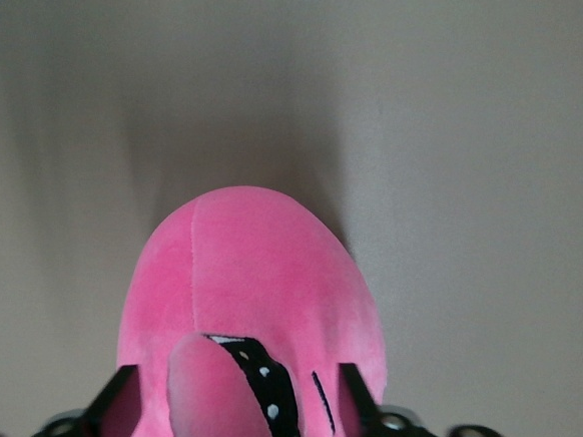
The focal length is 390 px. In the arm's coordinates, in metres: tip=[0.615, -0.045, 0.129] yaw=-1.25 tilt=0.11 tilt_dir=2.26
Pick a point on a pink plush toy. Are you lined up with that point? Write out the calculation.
Pink plush toy: at (242, 293)
Where the gripper would land: (239, 375)
Error right in the picture: about 0.001 m
Error up in the picture: about 0.034 m
Picture right, in the arm's axes = (cos(yaw), sin(yaw)) = (cos(-1.25), sin(-1.25)) = (0.315, -0.949)
Picture up, in the arm's axes = (-sin(yaw), cos(yaw)) = (0.949, 0.315)
Move = error right * picture right + error up * picture up = 0.001 * (0.315, -0.949) + 0.034 * (0.949, 0.315) = (0.033, 0.010) m
Goal = tip + move = (0.615, -0.045) + (0.033, 0.010) = (0.648, -0.035) m
Length of the move = sqrt(0.033^2 + 0.010^2) = 0.034 m
Lined up (within 0.02 m)? 0.034 >= 0.02, so no
